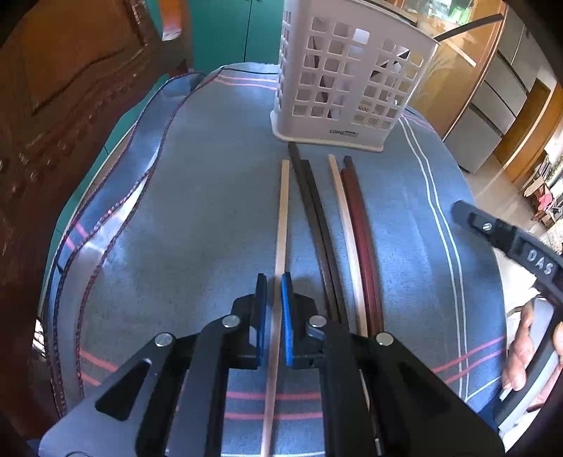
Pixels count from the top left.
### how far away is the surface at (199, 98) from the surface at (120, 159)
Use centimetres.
Around 11.0 cm, point to point.

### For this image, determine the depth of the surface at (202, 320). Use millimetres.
The surface at (202, 320) sits about 110 mm away.

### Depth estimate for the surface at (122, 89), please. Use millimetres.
I'd estimate 106 mm.

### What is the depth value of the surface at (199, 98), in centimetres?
Depth: 20.2 cm.

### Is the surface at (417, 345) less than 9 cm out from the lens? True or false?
False.

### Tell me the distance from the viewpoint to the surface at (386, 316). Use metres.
Somewhere near 0.125 m.

